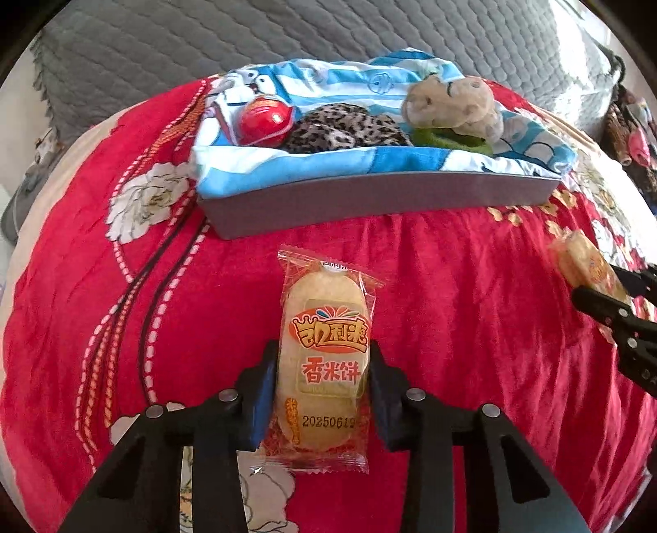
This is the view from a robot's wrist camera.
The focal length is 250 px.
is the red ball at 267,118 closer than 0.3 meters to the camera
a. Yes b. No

a.

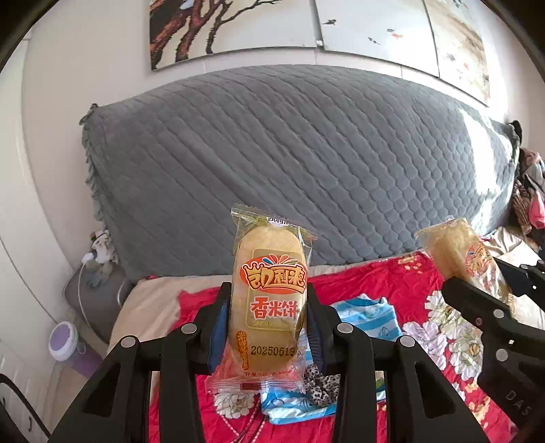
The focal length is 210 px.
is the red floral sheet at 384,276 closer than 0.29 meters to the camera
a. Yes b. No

b.

